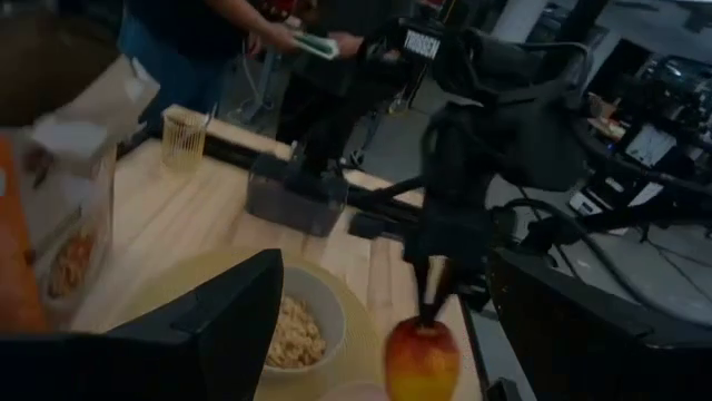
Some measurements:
Less than 200 cm between the lens and the point at (670, 252)? (yes/no)
No
Depth check: which is nearer the camera, the point at (228, 295) or the point at (185, 276)?
That's the point at (228, 295).
what is distance of the point at (419, 384) to the camera
32.7 cm.
Taking depth into account, what's the distance between the point at (185, 276) and the point at (419, 384)?
It comes to 38.7 cm.
Which sits closer to the camera, the point at (452, 242) or the point at (530, 318), in this frame?
Should be the point at (530, 318).
Let me know the depth of the point at (290, 216).
70.7 cm.
